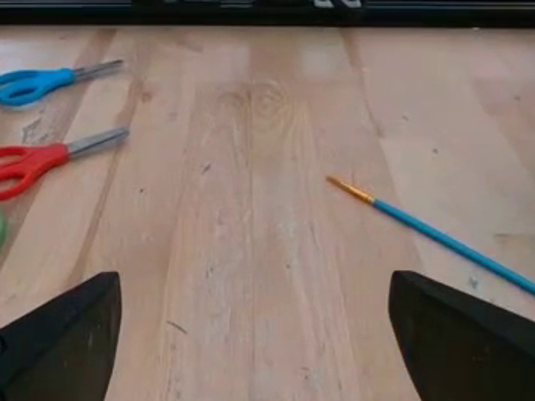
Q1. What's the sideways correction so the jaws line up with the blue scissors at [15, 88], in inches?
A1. left by 6.8 in

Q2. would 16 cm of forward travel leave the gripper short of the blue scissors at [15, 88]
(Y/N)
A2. Y

